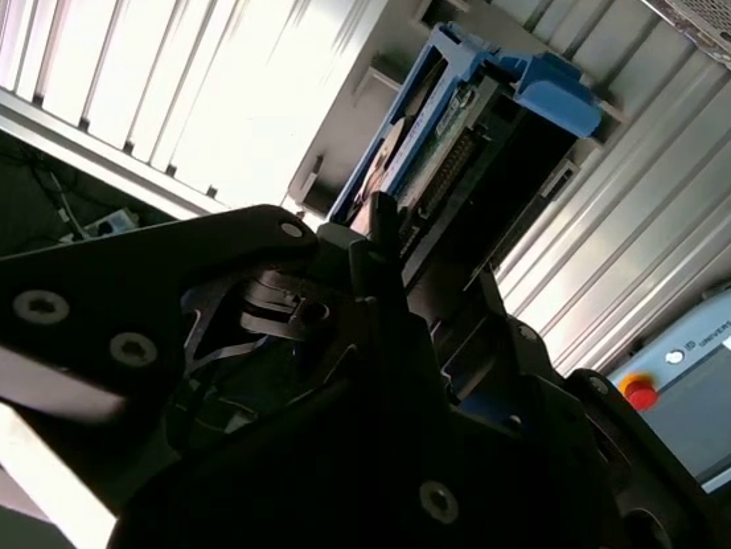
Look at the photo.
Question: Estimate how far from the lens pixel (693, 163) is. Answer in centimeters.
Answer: 45.5

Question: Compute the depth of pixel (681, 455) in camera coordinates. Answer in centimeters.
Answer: 58.1

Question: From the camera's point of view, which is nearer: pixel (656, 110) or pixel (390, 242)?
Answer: pixel (390, 242)

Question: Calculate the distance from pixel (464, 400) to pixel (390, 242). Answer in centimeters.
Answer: 4.1

